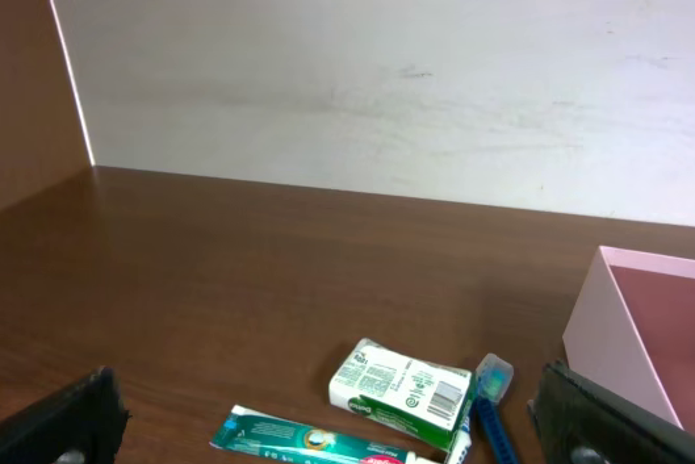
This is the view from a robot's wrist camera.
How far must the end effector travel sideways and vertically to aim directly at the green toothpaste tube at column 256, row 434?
47 mm left / 158 mm down.
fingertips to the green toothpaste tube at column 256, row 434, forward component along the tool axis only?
116 mm.
